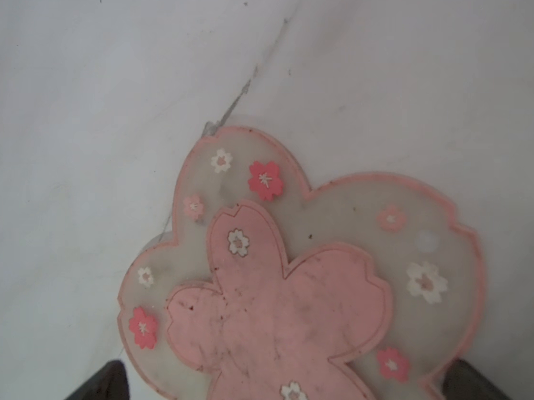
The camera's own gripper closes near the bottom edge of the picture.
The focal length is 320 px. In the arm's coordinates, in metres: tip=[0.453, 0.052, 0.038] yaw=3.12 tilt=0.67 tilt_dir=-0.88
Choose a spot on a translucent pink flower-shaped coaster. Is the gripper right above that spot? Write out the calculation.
Translucent pink flower-shaped coaster: pixel (299, 316)
Where the gripper would land: (309, 346)
Gap right in the picture: about -0.004 m
Gap up in the picture: about 0.010 m
Picture right, in the arm's axes = (cos(yaw), sin(yaw)) = (cos(3.12), sin(3.12)) = (-1.000, 0.022)
Picture up, in the arm's axes = (-sin(yaw), cos(yaw)) = (-0.022, -1.000)
Move = gap right * picture right + gap up * picture up = -0.004 * (-1.000, 0.022) + 0.010 * (-0.022, -1.000) = (0.004, -0.010) m
New position = tip + move = (0.453, 0.052) + (0.004, -0.010) = (0.457, 0.042) m
Distance to move = sqrt(0.004^2 + (-0.010)^2) = 0.011 m
Lined up (within 0.02 m)? 0.011 < 0.02, so yes
